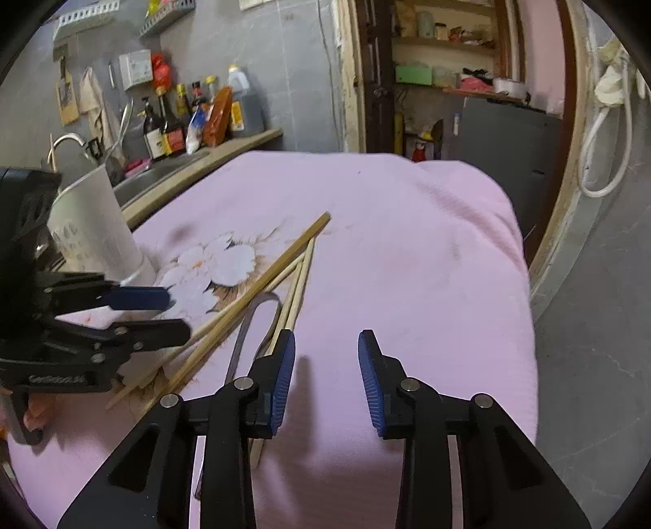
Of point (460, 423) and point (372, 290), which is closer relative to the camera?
point (460, 423)

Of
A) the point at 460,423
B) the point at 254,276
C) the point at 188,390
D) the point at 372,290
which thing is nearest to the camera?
the point at 460,423

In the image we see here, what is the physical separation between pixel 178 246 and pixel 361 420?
0.254 meters

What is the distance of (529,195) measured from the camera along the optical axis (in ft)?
2.585

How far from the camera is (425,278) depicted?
17.7 centimetres

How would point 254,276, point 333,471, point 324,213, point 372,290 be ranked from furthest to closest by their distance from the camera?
1. point 324,213
2. point 254,276
3. point 372,290
4. point 333,471

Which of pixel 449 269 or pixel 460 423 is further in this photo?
pixel 449 269

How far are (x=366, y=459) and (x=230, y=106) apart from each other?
825 millimetres

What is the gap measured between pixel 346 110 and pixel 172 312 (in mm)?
681

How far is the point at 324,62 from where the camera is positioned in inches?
20.26

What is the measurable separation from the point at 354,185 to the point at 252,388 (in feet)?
0.892

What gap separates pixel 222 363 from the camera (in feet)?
0.474

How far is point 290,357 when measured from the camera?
4.34 inches

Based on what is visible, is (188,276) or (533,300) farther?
(533,300)

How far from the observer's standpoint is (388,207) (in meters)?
0.252

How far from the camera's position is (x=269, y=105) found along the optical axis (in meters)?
0.652

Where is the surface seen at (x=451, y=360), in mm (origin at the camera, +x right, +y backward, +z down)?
(75, -126, 52)

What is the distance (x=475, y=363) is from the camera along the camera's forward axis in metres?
0.121

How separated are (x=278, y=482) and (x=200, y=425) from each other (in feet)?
0.207

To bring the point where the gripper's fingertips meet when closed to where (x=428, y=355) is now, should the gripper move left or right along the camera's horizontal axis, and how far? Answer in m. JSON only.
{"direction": "right", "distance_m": 0.061}

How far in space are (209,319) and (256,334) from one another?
0.137 ft

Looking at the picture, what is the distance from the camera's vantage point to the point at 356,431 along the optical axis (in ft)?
0.353

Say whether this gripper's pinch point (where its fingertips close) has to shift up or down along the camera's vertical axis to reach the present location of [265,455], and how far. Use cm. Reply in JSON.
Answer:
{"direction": "down", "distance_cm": 5.7}

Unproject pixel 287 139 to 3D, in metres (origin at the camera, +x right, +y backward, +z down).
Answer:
(-0.113, -0.721, -0.425)

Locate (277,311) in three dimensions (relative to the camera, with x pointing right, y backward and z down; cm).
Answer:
(-3.2, -17.3, 2.8)

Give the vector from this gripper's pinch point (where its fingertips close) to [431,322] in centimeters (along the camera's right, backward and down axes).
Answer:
(6.9, -2.0, -0.4)

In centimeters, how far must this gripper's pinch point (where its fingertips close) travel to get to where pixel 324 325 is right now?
3.1
